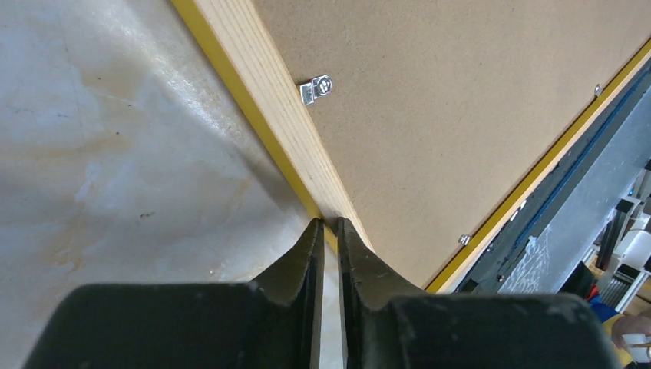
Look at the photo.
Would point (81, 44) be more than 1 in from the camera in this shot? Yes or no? yes
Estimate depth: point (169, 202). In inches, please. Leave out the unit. 4.7
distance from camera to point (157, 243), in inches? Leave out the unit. 4.8
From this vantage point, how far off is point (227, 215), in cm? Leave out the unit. 13.6
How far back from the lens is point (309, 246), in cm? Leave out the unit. 10.8
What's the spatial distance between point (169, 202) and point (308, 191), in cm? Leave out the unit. 5.2
